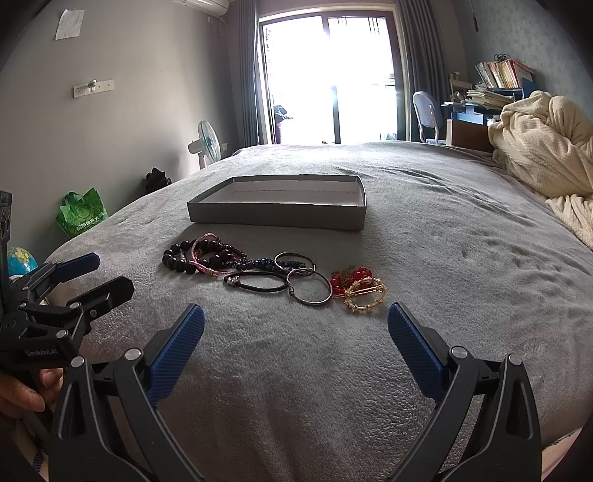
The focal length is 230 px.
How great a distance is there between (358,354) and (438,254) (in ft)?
0.61

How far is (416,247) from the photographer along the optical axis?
0.27 metres

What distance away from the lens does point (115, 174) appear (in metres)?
1.19

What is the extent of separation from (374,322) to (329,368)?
0.197 ft

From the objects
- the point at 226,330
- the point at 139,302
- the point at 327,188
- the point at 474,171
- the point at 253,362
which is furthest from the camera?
the point at 474,171

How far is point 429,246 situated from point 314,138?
2.98m

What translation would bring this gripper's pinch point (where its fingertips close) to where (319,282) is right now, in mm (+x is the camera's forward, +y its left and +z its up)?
(98, -25, -3)

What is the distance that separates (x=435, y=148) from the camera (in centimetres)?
93.6

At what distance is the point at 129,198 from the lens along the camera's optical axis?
4.399ft

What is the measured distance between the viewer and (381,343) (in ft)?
0.49

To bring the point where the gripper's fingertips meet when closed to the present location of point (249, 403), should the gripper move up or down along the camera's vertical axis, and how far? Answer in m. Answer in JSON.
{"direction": "down", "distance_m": 0.062}

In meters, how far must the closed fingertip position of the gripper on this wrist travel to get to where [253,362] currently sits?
0.05

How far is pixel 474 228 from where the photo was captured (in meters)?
0.30

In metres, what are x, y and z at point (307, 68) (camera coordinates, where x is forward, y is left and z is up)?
(2.337, -0.177, 2.284)

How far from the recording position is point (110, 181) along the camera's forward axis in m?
1.16

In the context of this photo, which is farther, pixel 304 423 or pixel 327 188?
pixel 327 188

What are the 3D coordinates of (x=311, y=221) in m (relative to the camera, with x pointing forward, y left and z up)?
(0.327, -0.026, 0.031)

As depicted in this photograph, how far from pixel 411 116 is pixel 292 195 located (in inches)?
91.06

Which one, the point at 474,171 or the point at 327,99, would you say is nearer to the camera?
the point at 474,171

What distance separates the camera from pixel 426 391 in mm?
61

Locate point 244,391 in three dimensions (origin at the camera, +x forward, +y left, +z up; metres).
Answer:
(0.119, 0.031, -0.093)

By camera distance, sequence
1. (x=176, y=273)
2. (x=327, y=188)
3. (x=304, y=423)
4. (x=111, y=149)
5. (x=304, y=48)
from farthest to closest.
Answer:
(x=304, y=48), (x=111, y=149), (x=327, y=188), (x=176, y=273), (x=304, y=423)

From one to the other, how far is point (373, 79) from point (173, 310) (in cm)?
299.6

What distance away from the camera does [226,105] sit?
2.31m

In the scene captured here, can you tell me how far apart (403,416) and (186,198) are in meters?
0.59

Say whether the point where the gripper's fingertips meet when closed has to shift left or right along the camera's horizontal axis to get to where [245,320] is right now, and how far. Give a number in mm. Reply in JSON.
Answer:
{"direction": "left", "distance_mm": 38}

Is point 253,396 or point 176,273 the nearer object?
point 253,396
